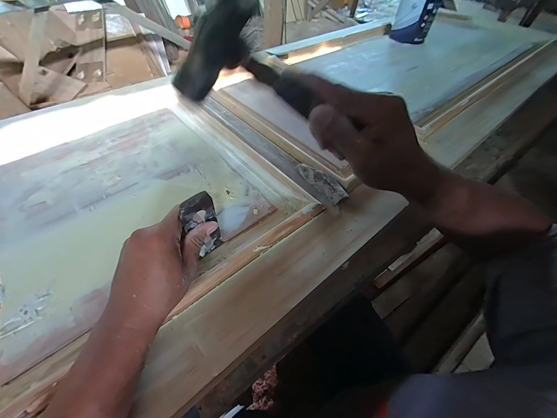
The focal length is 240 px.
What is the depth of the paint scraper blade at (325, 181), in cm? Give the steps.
Endpoints: (300, 163), (342, 200)
Real span: about 10.1 cm
Apparent span = sqrt((342 - 300)^2 + (200 - 163)^2) = 56 px
Distance from the camera = focal length * real span / apparent span = 240 * 10.1 / 56 = 43.3 cm
